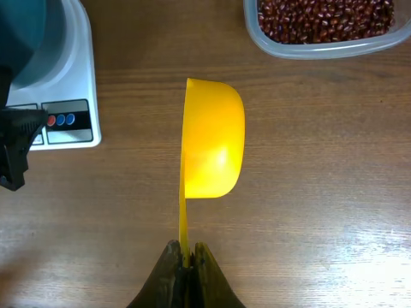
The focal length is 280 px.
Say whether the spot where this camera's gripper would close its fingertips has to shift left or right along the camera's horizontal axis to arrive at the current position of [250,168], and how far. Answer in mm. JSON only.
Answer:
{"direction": "right", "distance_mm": 61}

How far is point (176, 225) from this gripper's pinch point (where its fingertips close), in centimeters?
28.3

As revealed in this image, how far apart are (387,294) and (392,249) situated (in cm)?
5.5

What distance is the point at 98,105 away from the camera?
0.37 metres

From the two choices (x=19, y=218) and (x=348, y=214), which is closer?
(x=348, y=214)

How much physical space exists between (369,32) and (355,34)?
0.01 m

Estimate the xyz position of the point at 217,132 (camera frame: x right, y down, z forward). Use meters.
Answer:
(0.005, -0.010, 0.125)

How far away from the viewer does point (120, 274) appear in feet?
1.26

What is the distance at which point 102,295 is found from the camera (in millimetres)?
389

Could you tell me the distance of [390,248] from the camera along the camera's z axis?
1.116 ft

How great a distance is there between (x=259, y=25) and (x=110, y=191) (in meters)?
0.28

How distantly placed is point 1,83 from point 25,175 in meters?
0.18

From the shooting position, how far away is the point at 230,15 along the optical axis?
0.34 meters

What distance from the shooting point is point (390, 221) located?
13.31 inches

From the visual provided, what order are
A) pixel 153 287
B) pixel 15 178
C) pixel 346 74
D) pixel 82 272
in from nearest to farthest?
1. pixel 153 287
2. pixel 15 178
3. pixel 346 74
4. pixel 82 272

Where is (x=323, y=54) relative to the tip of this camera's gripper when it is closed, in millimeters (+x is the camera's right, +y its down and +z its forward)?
(117, -129, 175)

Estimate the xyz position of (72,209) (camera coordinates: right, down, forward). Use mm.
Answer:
(-190, 79, 385)

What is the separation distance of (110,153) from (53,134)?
0.266 ft

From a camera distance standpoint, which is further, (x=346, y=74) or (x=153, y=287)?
(x=346, y=74)

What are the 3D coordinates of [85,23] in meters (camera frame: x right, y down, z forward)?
(-0.152, -0.165, 0.341)

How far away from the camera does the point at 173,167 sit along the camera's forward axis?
1.193 ft

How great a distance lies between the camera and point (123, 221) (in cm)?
37.7

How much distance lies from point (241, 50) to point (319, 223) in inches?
9.15

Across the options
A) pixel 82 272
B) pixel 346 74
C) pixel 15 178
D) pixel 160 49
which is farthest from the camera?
pixel 82 272

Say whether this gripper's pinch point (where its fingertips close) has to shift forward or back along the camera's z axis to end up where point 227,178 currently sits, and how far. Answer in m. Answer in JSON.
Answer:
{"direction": "forward", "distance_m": 0.038}

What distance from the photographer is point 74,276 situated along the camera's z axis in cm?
39.2
